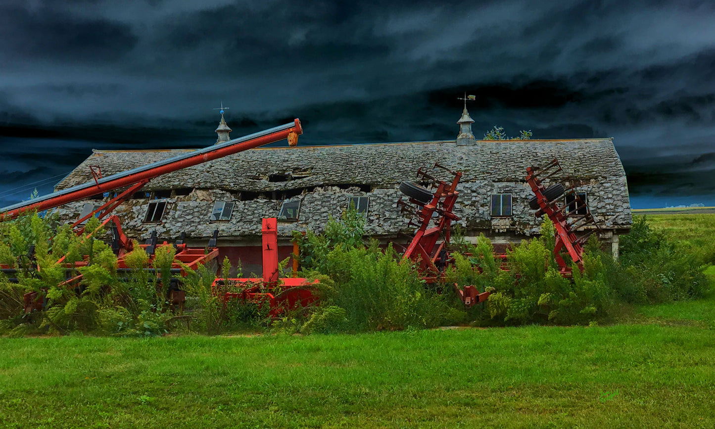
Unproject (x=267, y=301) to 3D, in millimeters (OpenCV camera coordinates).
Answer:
(-1872, 1800, 12094)

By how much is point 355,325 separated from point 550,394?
15.8 ft

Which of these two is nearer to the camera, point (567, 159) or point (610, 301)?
point (610, 301)

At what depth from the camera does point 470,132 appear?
84.5 ft

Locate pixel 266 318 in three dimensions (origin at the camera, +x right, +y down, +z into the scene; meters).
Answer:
(-1.87, 2.14, 11.98)

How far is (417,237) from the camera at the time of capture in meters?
14.3

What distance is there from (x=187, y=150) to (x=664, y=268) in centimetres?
2038

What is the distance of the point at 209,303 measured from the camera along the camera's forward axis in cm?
1162

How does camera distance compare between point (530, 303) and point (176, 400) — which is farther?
point (530, 303)

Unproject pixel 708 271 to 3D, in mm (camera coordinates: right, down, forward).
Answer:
(14017, 2274, 23250)

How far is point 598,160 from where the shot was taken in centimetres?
2256

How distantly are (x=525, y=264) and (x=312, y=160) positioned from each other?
14.1 metres

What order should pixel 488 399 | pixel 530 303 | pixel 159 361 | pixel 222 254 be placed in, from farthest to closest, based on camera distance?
1. pixel 222 254
2. pixel 530 303
3. pixel 159 361
4. pixel 488 399

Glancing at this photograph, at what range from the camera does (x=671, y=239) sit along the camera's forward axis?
100 feet

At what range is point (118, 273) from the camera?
1265cm

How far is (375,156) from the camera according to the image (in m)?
24.8

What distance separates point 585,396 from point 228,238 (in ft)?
49.3

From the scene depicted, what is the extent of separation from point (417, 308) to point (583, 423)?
576 centimetres

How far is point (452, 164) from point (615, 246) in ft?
23.0

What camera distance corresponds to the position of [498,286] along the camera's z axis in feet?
40.4

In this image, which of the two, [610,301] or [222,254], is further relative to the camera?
[222,254]

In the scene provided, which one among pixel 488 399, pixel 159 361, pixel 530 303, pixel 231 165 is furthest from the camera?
pixel 231 165

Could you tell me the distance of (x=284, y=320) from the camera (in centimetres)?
1159
